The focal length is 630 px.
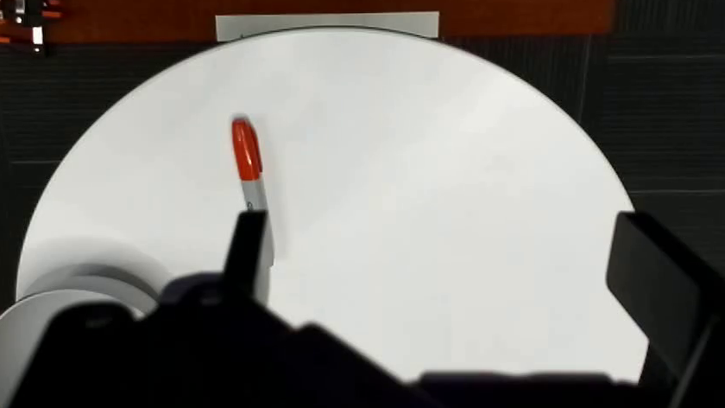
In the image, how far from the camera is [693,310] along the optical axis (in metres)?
0.132

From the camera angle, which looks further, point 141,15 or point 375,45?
point 141,15

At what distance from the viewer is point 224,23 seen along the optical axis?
1.196 meters

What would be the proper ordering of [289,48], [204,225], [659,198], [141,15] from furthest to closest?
[659,198]
[141,15]
[204,225]
[289,48]

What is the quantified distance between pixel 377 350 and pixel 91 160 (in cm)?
32.4

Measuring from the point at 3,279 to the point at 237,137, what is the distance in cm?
115.1

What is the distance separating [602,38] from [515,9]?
0.187m

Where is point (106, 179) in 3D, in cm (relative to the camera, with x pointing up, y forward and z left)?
(2.1, 53.5, 22.2)

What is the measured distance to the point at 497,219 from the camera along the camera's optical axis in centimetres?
58.4

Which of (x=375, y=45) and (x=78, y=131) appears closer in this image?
(x=375, y=45)

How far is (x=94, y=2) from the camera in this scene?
1.157 m

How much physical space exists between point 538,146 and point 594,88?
0.834m

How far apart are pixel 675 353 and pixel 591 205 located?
46.6 cm

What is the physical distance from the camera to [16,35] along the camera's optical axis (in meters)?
1.147

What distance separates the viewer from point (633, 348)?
646mm

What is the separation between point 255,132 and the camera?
53.1 centimetres

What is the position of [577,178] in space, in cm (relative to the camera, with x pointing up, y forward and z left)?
(2.3, 57.1, -18.8)

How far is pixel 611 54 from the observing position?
4.199 ft

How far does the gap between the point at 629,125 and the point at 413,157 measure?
3.100ft

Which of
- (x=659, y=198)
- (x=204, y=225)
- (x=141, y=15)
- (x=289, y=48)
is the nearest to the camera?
(x=289, y=48)

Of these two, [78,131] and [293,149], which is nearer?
[293,149]

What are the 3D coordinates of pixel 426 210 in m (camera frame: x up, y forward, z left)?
(-0.005, 0.576, -0.057)

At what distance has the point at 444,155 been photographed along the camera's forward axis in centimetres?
55.4
